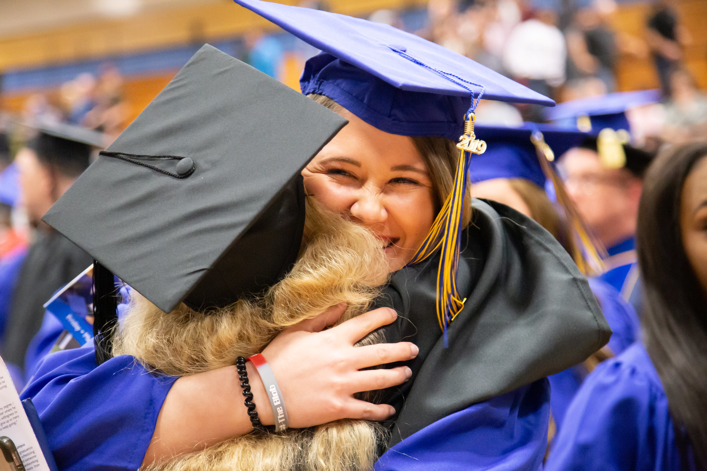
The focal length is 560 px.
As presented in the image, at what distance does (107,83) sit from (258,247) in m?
10.2

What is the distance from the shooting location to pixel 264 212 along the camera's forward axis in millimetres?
984

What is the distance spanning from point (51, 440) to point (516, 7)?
7.38 meters

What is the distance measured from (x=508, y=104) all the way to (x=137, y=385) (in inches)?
186

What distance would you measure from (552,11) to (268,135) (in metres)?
7.78

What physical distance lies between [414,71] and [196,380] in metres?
0.68

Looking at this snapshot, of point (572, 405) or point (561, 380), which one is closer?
point (572, 405)

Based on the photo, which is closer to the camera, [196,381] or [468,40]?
[196,381]

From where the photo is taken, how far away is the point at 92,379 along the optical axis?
3.33 feet

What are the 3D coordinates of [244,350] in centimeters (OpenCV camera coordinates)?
(-20, 21, 104)

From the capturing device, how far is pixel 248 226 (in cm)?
89

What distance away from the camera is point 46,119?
8.67 metres

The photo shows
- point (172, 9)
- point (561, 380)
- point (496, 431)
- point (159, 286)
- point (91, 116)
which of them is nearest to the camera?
point (159, 286)

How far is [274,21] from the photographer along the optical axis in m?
1.04

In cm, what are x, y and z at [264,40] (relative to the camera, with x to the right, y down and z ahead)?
(-141, -310, 889)

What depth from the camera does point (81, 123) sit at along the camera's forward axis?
8680mm

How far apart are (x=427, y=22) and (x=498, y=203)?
8.35 m

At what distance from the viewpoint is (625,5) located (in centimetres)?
837

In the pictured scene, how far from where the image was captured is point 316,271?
1013 millimetres

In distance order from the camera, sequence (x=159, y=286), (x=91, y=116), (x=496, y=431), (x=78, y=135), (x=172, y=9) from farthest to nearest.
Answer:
(x=172, y=9) > (x=91, y=116) > (x=78, y=135) > (x=496, y=431) > (x=159, y=286)

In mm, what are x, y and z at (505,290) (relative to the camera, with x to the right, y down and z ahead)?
(318, 116, 1172)

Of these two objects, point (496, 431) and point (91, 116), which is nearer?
point (496, 431)

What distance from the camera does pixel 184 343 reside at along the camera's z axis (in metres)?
1.03
